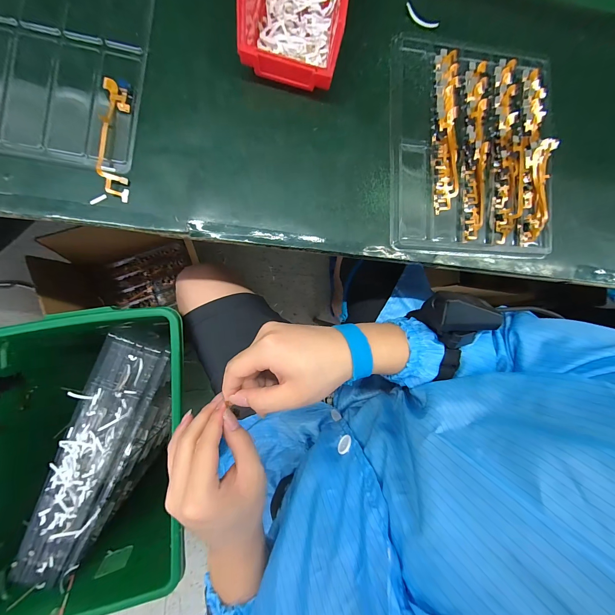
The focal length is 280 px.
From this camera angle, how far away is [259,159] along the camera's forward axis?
0.338 metres

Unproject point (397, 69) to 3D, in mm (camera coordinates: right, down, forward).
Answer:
(117, -310, 369)

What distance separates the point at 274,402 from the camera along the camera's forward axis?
0.231 metres

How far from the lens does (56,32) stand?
12.32 inches

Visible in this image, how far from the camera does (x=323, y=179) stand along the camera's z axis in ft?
1.129

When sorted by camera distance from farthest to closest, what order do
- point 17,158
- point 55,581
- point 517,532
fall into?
point 55,581 → point 17,158 → point 517,532

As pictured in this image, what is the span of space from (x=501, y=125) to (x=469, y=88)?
0.064 metres

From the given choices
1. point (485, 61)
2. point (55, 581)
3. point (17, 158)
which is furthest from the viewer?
point (55, 581)

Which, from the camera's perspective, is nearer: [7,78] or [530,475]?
[530,475]

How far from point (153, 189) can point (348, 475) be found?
35.9 cm

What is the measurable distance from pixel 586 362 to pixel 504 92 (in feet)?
1.214

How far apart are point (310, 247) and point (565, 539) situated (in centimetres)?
30.1

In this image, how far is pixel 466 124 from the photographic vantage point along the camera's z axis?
1.221ft

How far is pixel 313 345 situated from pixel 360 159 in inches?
9.98

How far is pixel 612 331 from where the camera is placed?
25.1 centimetres

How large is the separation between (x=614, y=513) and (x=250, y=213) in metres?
0.360

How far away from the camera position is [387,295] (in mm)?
523

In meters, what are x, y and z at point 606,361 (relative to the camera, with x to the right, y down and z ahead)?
(0.227, 0.041, 0.215)

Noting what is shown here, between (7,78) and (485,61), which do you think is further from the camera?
(485,61)

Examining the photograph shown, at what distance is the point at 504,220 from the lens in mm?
373

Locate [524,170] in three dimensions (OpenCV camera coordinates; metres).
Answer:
(0.290, -0.182, 0.377)

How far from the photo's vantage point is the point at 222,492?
0.221 m

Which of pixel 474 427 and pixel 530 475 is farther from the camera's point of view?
pixel 474 427
